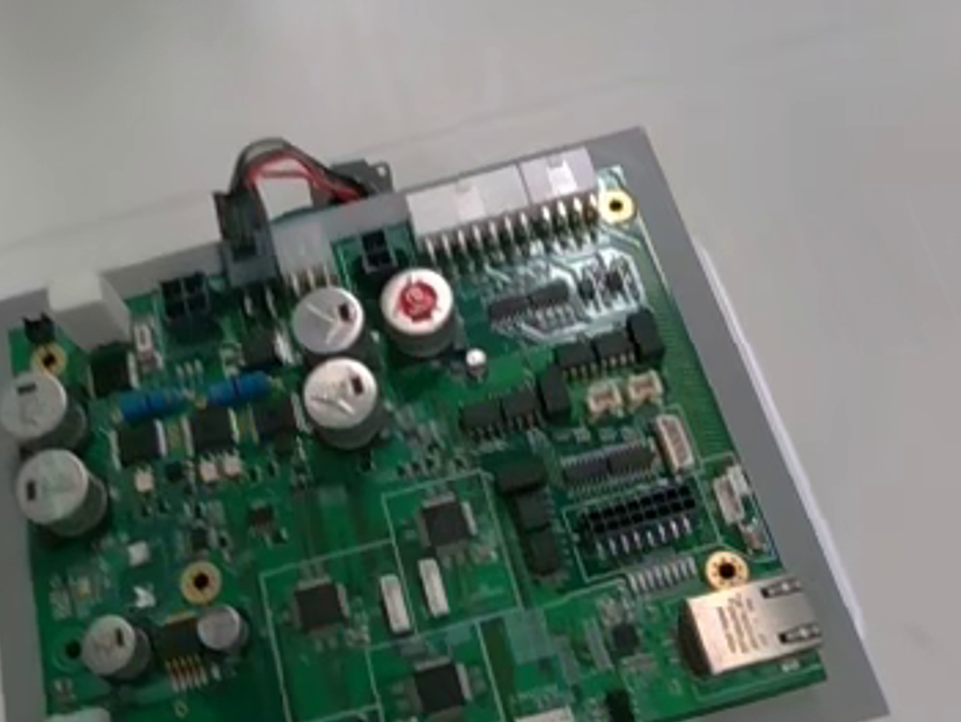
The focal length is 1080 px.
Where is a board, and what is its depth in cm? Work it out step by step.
Location: (591, 602)
Endpoints: (36, 605), (725, 427)
Size in pixels = √((725 − 36)² + (605 − 427)²) = 712 px
Physical size ≈ 16.9 cm
Depth = focal length × physical size ÷ size in pixels = 1080 × 16.9 ÷ 712 = 25.6 cm
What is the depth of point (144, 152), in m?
0.492
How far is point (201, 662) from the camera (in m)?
0.247
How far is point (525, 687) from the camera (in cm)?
23.8
